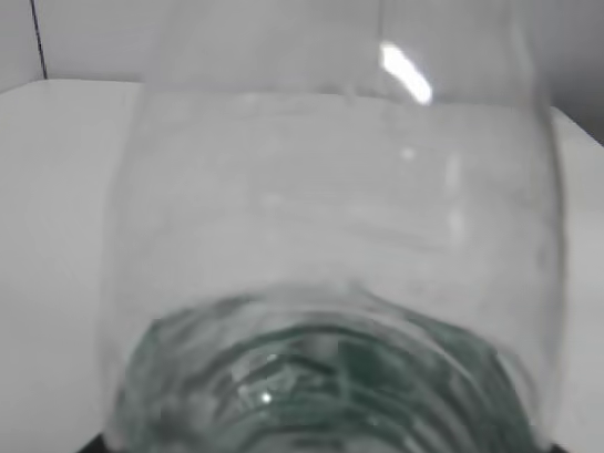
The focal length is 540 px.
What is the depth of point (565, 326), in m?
0.254
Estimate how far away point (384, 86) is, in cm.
49.1
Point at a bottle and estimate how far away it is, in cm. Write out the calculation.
Pixel: (333, 279)
Edge pixels: (105, 265), (562, 265)
Size in the image = 562 − 105 = 457 px
True size ≈ 24.8 cm
Distance from the camera = focal length × true size / size in the image = 540 × 24.8 / 457 = 29.3 cm
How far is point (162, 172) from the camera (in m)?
0.383
